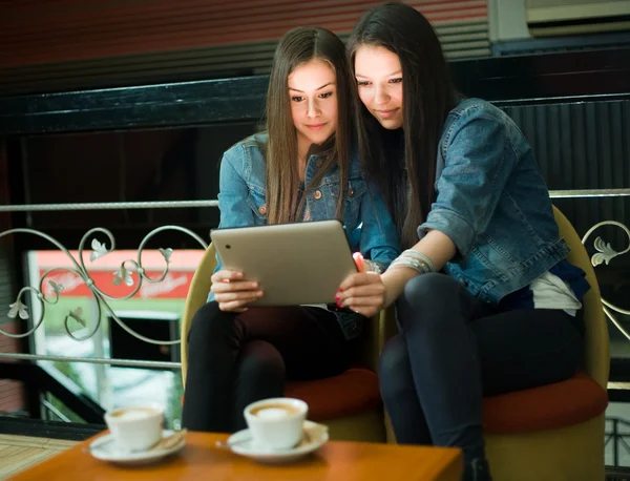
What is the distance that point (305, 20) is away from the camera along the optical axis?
15.4 feet

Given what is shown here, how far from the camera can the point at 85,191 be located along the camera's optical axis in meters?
5.84

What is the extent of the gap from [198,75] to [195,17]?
34 cm

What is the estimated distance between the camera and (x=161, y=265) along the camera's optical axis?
5824 mm

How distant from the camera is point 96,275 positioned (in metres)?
6.19

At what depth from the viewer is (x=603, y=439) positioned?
1.57 m

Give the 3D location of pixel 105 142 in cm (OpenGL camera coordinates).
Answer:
(-145, 68, -577)

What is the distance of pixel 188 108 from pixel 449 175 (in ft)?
6.40

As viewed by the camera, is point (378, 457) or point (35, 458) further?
point (35, 458)

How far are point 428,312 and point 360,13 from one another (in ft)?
11.1

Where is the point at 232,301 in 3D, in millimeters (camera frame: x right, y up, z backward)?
(-155, -115, -1562)

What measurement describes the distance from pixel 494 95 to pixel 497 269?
5.12 ft

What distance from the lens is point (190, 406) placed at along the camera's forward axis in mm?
1476

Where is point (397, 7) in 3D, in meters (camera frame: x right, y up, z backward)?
(0.17, 0.47, -1.69)

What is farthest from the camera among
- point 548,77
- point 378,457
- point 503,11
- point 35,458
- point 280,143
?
point 503,11

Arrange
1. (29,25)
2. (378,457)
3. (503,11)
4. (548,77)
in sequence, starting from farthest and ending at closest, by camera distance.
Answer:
(29,25), (503,11), (548,77), (378,457)

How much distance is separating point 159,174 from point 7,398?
1938 mm

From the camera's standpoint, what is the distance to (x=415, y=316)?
140cm

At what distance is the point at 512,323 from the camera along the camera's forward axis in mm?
1489

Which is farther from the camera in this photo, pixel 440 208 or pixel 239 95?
pixel 239 95

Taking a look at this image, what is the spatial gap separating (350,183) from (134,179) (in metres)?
4.09

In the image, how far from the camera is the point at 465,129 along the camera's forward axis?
1.62 meters

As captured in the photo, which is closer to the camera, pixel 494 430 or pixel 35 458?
pixel 494 430
